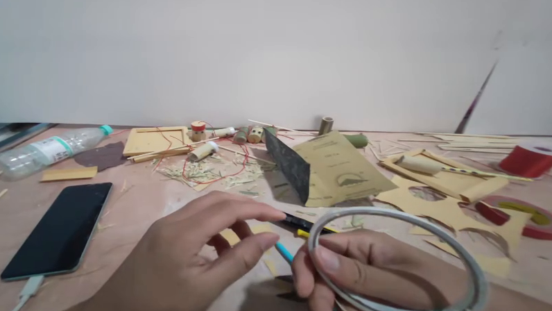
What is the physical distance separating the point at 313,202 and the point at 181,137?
321mm

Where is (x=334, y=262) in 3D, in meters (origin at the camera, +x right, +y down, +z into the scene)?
(0.036, 0.094, 0.177)

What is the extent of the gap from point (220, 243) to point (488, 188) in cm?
46.3

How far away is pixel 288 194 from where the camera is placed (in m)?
0.381

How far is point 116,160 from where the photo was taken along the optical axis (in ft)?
1.275

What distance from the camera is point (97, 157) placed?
0.388 m

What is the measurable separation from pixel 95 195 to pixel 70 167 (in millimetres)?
142

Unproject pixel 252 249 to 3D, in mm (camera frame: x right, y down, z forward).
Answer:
(-18, 85, 167)

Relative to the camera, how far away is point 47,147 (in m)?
0.327

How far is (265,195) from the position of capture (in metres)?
0.371

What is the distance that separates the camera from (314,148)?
0.483 meters

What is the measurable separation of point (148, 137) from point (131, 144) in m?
0.044

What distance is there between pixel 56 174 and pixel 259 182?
0.374 meters

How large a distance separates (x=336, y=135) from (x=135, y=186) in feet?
1.337

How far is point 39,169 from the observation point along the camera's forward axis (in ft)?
1.081

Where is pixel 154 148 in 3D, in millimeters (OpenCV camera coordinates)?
(-256, -17, 424)

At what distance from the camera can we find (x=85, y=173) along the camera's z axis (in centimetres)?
34.4

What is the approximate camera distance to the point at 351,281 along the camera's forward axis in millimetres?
175
